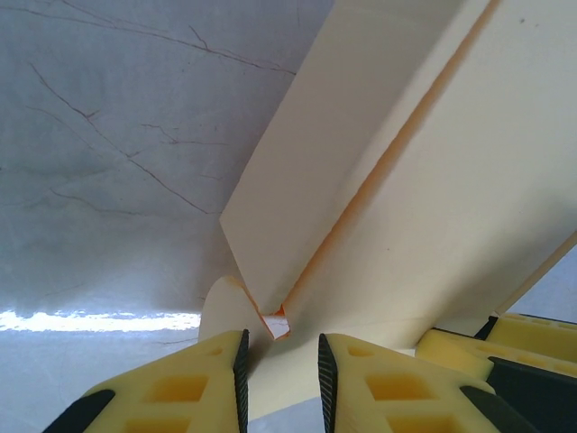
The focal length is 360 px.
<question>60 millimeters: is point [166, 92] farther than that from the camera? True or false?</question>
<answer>true</answer>
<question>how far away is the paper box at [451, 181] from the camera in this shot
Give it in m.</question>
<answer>The camera sees the paper box at [451, 181] at a depth of 0.090 meters.</answer>
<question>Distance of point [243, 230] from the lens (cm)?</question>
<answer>Point [243, 230] sits 9.9 centimeters from the camera.</answer>
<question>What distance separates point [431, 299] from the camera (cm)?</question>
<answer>Relative to the camera, point [431, 299] sits at a depth of 12.8 centimeters.</answer>
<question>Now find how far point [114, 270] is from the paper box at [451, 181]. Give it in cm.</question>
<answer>distance from the paper box at [451, 181] to point [114, 270] is roughly 10.0 centimeters</answer>
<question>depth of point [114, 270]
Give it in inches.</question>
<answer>Along the camera's viewing axis, point [114, 270] is 4.3 inches out.</answer>
